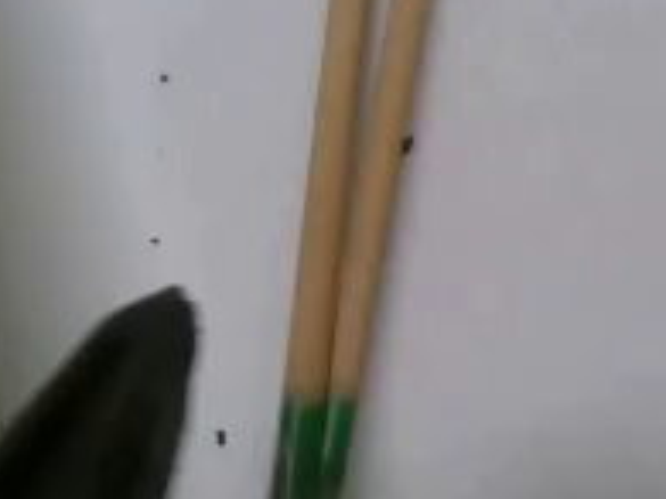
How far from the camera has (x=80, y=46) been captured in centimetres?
20.7

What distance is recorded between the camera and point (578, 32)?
0.20 meters

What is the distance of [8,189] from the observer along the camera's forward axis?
0.20 metres

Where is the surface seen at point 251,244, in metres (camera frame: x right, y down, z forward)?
(-0.014, 0.000, 0.199)

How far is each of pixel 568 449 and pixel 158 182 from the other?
0.279 feet

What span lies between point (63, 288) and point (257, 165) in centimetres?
3.9

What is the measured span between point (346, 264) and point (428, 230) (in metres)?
0.02

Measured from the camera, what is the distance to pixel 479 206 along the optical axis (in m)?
0.20

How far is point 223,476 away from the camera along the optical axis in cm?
19.2

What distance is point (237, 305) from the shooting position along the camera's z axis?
7.76 inches

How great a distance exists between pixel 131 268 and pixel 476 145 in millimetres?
63

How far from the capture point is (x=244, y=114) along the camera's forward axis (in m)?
0.20

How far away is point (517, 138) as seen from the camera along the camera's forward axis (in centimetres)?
19.7

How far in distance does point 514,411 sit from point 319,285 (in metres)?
0.04

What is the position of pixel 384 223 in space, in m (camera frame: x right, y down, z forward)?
(0.009, -0.004, 0.195)

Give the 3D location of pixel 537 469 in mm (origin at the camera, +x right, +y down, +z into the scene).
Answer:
(35, 38, 186)

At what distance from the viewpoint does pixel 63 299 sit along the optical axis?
200 millimetres

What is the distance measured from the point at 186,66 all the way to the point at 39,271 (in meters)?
0.04
